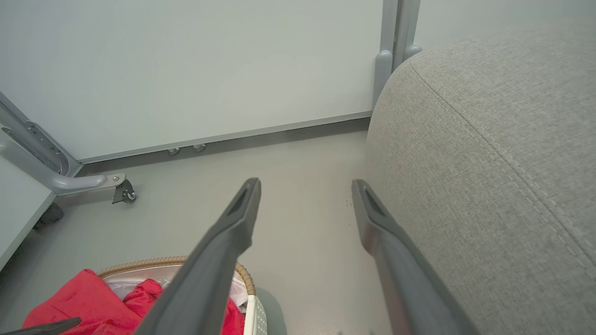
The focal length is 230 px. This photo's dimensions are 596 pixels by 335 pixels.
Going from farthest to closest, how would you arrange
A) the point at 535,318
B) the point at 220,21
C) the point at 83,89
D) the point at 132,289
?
the point at 83,89, the point at 220,21, the point at 132,289, the point at 535,318

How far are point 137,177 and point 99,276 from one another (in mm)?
515

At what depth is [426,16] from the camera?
50.0cm

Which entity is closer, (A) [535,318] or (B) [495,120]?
(A) [535,318]

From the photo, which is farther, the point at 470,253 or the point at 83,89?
the point at 83,89

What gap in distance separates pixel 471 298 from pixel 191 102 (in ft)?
2.280

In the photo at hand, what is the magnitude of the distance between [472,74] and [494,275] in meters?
0.184

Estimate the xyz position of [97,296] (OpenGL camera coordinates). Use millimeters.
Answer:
(-303, -169, -323)

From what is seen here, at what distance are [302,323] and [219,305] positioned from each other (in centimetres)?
40.2

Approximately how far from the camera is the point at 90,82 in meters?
0.563

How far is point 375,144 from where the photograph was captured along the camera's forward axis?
345 millimetres

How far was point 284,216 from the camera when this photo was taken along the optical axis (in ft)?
1.867

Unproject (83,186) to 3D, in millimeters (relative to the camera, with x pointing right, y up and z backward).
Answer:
(-637, -8, -642)

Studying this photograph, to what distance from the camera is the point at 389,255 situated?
71 millimetres

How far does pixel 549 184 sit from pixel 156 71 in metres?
0.721

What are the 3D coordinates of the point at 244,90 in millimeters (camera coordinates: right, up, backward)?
(-146, 250, -602)

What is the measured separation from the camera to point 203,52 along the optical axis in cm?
53.2

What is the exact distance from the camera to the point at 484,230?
0.522 feet

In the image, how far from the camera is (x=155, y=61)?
53.9 centimetres

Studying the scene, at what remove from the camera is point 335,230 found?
521mm

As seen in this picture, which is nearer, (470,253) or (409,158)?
(470,253)

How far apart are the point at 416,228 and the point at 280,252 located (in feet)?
1.095

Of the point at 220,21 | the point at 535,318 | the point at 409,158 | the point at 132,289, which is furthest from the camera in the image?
the point at 220,21
